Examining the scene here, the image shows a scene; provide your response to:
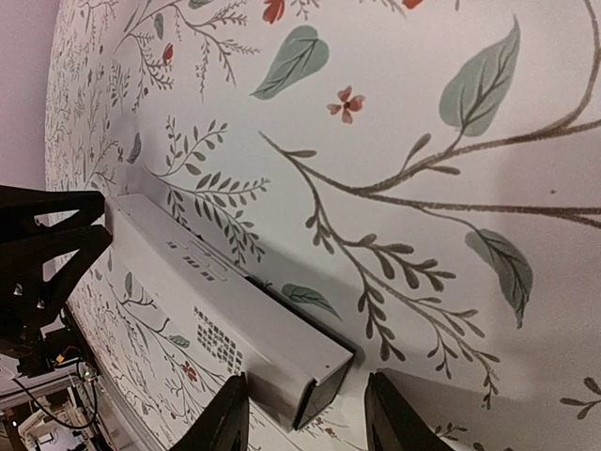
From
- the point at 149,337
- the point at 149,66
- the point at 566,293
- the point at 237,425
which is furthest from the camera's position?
the point at 149,337

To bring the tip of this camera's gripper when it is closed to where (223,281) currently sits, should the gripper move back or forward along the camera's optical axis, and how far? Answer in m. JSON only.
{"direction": "forward", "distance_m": 0.021}

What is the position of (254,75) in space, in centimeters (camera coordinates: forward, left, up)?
(10.7, 1.7, 5.4)

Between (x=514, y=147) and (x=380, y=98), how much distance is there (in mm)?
37

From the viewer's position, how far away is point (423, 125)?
0.075 m

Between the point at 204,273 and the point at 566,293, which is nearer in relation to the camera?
the point at 566,293

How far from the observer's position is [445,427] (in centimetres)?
8.1

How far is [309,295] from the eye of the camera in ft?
0.351

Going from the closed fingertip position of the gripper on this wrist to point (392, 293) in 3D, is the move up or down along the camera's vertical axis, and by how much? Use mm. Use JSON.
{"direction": "up", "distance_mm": 33}

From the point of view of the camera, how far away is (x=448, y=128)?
71 mm

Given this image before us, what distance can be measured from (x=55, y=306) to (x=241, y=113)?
0.524 feet

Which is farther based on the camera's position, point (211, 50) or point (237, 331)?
point (211, 50)

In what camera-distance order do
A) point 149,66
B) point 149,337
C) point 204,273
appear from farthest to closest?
point 149,337
point 149,66
point 204,273

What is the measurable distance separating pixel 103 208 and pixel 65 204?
0.081ft

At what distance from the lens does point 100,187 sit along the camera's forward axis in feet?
0.777

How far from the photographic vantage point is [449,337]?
0.256 feet

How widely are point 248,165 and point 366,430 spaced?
10.8 cm

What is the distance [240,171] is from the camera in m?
0.119

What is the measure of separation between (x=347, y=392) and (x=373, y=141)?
0.277ft

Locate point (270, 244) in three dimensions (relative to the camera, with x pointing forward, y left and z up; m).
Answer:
(0.115, 0.011, -0.008)

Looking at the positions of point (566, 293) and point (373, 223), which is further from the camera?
point (373, 223)

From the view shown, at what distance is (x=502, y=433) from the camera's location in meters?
0.069

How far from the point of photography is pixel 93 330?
37.2cm

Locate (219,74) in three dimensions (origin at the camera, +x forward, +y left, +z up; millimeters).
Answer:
(120, 34, 61)

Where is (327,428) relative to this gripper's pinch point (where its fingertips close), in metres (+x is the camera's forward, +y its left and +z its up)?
(0.019, -0.009, -0.031)

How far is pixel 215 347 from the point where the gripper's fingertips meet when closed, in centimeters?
3.4
